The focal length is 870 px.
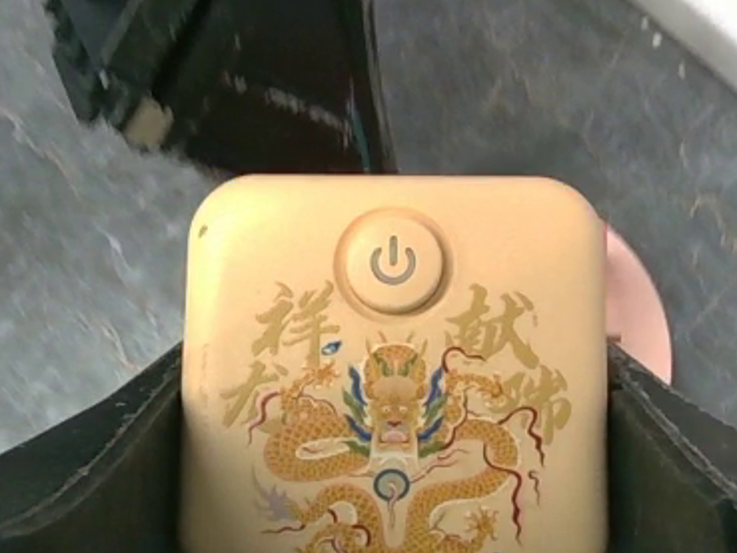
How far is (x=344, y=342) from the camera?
110 mm

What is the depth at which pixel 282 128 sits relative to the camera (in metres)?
0.215

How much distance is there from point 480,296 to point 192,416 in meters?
0.040

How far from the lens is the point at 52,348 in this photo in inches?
11.89

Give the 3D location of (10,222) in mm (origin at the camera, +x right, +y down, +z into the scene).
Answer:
(-129, -20, 317)

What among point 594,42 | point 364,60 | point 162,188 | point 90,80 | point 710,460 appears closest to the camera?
point 710,460

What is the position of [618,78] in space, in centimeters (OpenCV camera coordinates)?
(8.3, -6.5, 27.9)

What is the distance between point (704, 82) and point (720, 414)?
0.106 meters

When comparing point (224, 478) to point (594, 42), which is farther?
point (594, 42)

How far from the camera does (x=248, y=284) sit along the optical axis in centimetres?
11.2

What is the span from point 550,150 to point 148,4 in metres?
0.152

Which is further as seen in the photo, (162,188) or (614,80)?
(162,188)

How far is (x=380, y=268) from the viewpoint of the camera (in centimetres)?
10.9

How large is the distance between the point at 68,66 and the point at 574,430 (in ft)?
0.487

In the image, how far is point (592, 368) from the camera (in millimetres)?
110

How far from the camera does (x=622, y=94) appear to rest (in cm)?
27.8

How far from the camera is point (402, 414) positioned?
4.27 inches

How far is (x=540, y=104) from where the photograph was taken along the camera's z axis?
0.930ft

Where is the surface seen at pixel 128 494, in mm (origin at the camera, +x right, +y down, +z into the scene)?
(-26, 24, 97)

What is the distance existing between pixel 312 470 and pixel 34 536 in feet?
0.137

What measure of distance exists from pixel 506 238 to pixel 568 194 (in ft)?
0.035

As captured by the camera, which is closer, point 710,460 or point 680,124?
point 710,460

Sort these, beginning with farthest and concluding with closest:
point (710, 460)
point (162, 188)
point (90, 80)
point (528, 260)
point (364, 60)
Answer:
point (162, 188) > point (364, 60) > point (90, 80) > point (528, 260) > point (710, 460)
